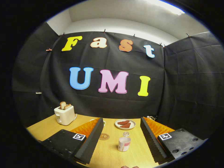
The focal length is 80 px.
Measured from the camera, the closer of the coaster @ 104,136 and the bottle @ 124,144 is the bottle.
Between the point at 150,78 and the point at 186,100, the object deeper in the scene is the point at 150,78.
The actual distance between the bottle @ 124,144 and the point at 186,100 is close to 888mm.
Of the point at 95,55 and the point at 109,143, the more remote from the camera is the point at 95,55.
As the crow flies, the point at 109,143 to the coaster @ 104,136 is 72mm.
